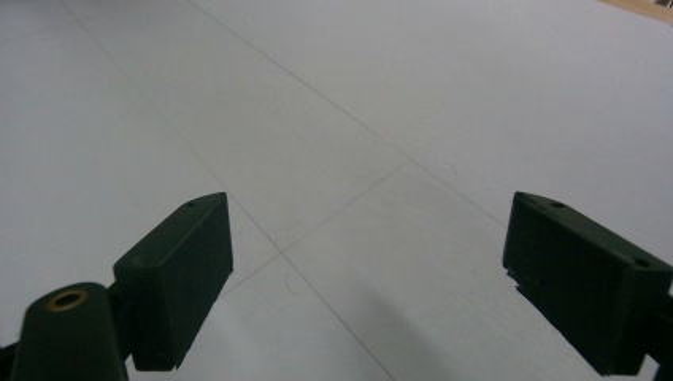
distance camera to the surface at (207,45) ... 28.2 cm.
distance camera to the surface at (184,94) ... 24.2 cm.
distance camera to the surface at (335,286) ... 15.8 cm.
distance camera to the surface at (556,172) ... 20.3 cm.
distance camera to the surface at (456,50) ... 28.3 cm.
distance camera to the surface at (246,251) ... 16.8 cm.
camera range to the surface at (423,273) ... 16.3 cm.
